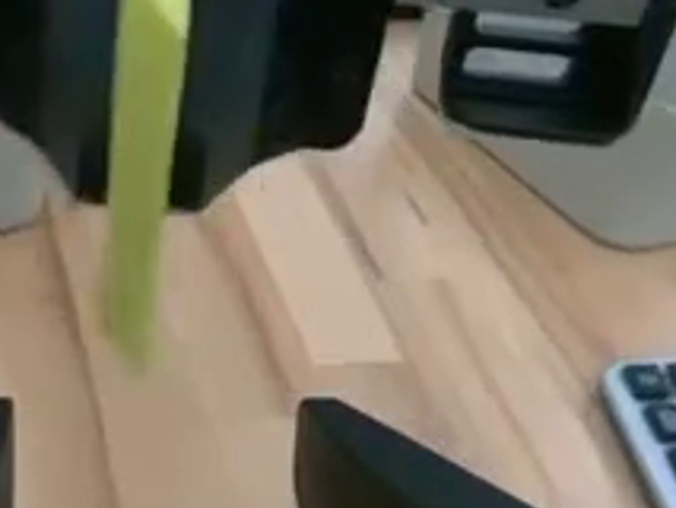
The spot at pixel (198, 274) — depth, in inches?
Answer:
I'd estimate 18.3 in.
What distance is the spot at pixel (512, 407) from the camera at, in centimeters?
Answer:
About 44.7 cm.
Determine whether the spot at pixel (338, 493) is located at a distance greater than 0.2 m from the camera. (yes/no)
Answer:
No.
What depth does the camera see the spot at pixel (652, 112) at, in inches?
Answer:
20.2 in from the camera.
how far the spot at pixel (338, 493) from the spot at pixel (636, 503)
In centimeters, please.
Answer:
My estimate is 35.0 cm.
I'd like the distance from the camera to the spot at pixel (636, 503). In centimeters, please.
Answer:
About 42.3 cm.
